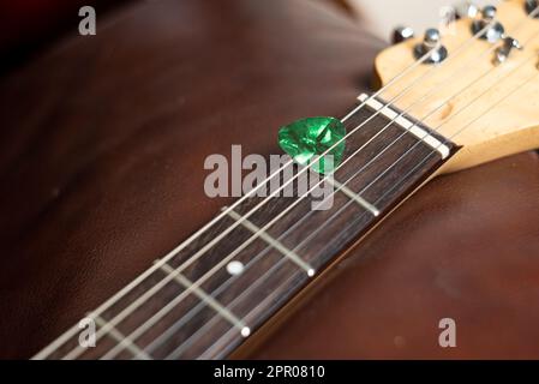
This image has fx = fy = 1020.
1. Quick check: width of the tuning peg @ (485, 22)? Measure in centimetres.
1.5 centimeters
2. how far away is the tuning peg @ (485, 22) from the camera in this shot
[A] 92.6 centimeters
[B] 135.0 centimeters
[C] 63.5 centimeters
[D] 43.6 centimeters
[D]
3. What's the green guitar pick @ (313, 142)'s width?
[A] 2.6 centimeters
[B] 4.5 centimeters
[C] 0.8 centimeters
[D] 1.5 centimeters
[A]
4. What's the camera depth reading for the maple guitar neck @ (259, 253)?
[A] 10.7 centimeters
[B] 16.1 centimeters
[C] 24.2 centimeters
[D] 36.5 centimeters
[D]
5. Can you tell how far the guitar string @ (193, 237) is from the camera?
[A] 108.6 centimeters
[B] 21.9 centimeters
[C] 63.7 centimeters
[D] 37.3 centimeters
[D]
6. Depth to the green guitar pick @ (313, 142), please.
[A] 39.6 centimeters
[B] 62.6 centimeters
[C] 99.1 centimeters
[A]
